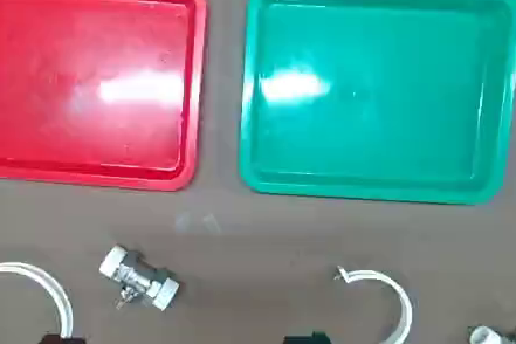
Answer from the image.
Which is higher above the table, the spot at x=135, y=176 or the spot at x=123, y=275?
The spot at x=123, y=275.
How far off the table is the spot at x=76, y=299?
0.00 metres.
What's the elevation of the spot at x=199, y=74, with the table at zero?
0.02 metres.
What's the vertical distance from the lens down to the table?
0.60 metres.
